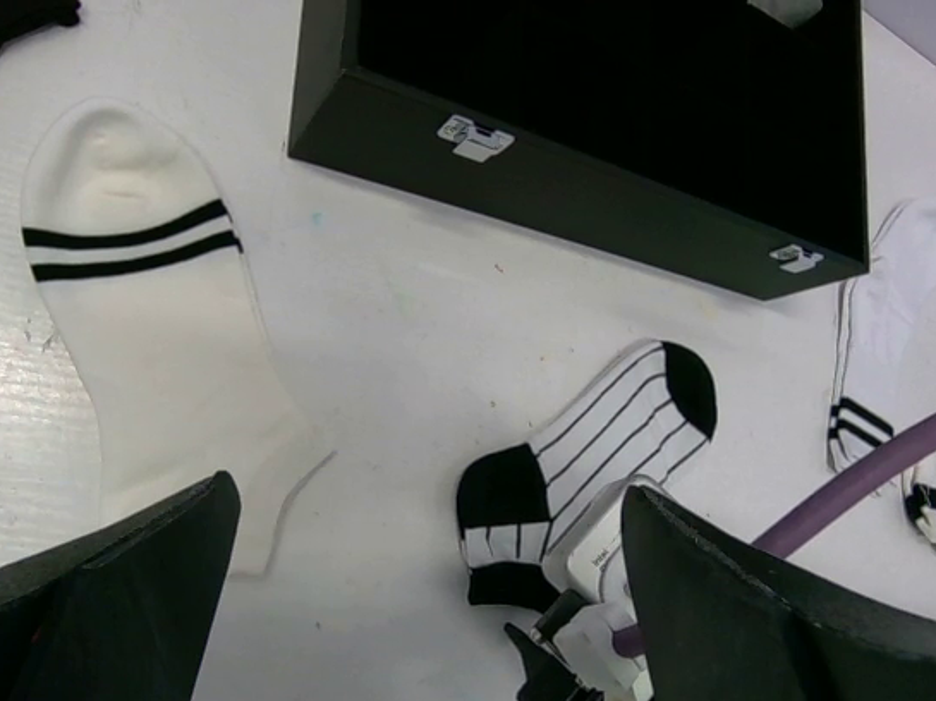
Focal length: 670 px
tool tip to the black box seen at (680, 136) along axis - 31 centimetres
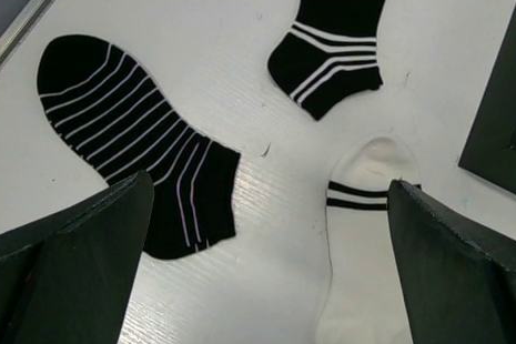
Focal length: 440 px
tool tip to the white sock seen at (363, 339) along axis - 1 centimetre
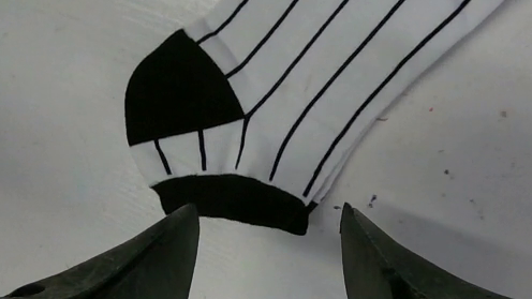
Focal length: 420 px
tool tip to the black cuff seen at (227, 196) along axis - 3 centimetres
